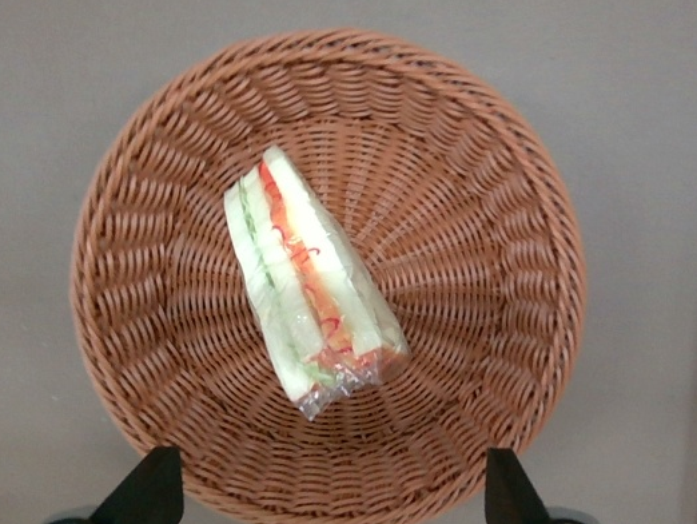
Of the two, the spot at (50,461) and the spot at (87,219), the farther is the spot at (50,461).
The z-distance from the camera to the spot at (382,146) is 0.326 m.
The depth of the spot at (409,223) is 0.330 m.
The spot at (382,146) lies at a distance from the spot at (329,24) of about 0.085 m.
